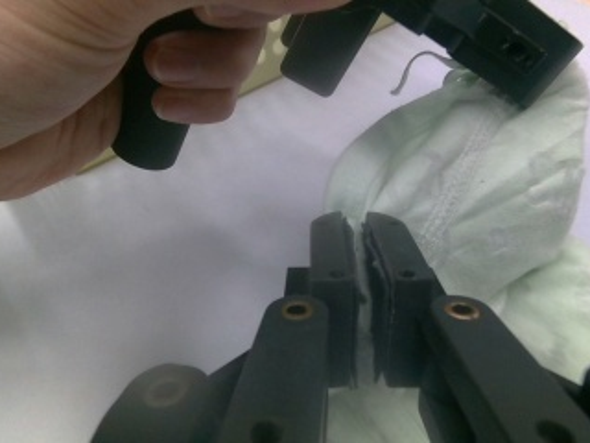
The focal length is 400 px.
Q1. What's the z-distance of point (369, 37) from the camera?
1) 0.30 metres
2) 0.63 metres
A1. 1

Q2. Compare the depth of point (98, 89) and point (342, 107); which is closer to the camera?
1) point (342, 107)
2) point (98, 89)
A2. 2

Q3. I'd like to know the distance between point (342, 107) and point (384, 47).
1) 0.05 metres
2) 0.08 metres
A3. 2

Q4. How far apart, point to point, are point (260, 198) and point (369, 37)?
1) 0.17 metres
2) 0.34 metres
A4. 1

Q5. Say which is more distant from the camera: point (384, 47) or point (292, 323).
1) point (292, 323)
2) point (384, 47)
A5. 2

